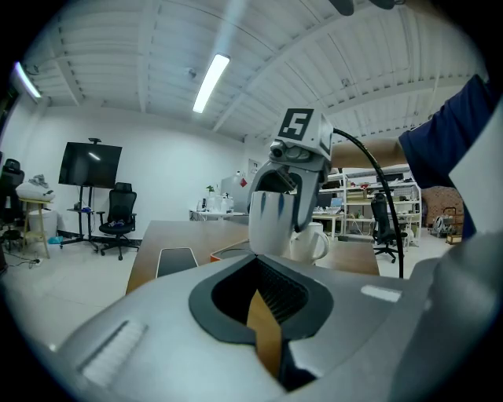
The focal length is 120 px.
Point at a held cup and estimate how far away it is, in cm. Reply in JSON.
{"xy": [274, 223], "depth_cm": 15.4}
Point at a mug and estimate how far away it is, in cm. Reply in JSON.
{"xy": [312, 243], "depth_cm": 22.2}
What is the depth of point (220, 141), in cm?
296.7
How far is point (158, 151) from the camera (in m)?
2.058
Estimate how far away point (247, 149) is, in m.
3.338
